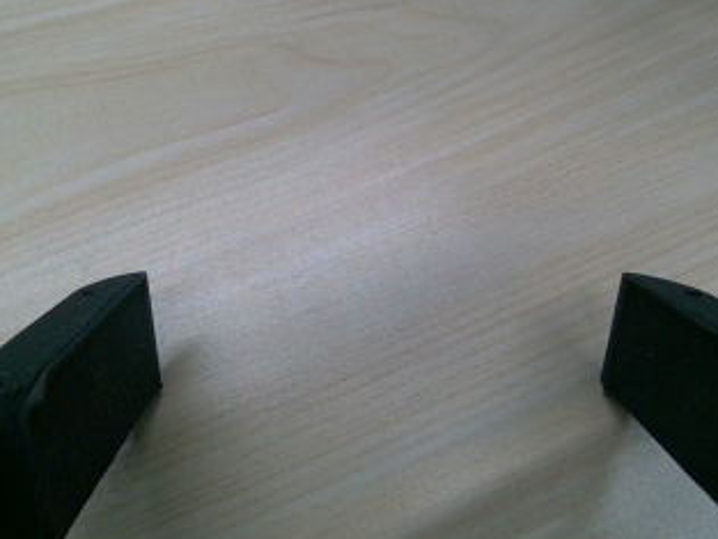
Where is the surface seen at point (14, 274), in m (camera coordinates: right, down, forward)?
(-0.079, 0.001, 0.111)

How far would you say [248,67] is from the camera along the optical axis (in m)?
0.148

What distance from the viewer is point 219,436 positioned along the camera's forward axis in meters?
0.097

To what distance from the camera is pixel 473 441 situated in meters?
0.100

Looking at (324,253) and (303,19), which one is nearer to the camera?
(324,253)

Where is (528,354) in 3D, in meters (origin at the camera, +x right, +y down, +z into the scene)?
(0.037, 0.018, 0.109)

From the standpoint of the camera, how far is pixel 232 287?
113mm

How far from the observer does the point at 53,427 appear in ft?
0.199

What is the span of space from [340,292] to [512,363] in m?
0.040

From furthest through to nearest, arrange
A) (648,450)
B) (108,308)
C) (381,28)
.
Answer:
(381,28) > (648,450) > (108,308)

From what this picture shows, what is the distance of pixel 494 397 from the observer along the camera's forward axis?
0.342ft

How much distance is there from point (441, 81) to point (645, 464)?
11.1cm

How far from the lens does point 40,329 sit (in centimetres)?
6.7

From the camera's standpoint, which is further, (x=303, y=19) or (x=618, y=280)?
(x=303, y=19)

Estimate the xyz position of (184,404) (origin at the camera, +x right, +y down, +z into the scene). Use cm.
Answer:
(-3.6, 2.8, 10.0)

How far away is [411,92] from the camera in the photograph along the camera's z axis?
0.146 meters

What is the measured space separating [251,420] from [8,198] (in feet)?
0.278

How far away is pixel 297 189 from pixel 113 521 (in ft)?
0.268

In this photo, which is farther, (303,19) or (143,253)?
(303,19)

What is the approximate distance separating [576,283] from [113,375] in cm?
9.9

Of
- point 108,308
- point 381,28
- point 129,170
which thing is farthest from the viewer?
point 381,28

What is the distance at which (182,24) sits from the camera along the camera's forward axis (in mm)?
156

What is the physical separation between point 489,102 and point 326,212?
0.200ft
